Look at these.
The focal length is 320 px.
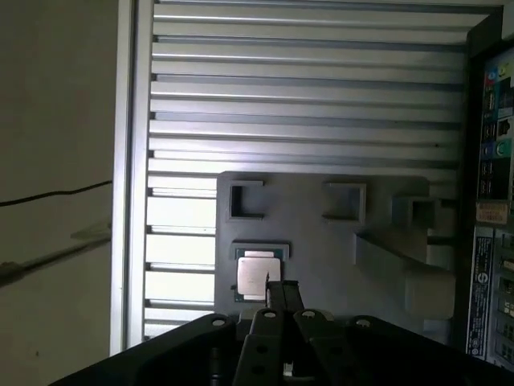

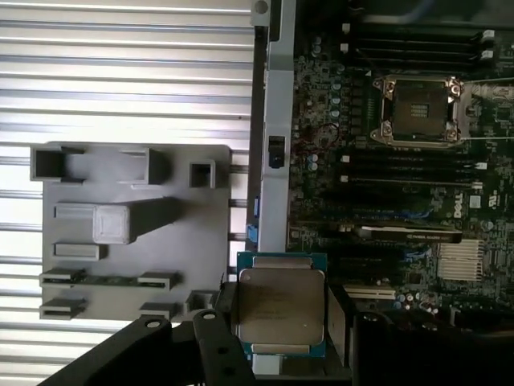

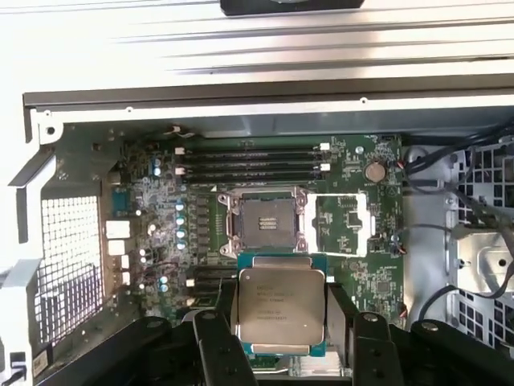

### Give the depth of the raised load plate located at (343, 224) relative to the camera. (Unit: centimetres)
I'd estimate 33.8 cm.

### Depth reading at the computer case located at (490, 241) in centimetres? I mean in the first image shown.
Somewhere near 30.9 cm.

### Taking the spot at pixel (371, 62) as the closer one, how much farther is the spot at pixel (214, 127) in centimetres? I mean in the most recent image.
About 12.3 cm further away.

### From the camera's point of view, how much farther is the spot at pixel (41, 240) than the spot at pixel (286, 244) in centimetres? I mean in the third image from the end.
That's about 86.6 cm.

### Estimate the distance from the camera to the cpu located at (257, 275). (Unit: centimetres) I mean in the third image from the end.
It's about 31.2 cm away.

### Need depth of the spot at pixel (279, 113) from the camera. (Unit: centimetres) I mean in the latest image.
Maybe 18.8 cm.

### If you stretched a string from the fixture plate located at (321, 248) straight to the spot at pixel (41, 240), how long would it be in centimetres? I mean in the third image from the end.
My estimate is 122.9 cm.

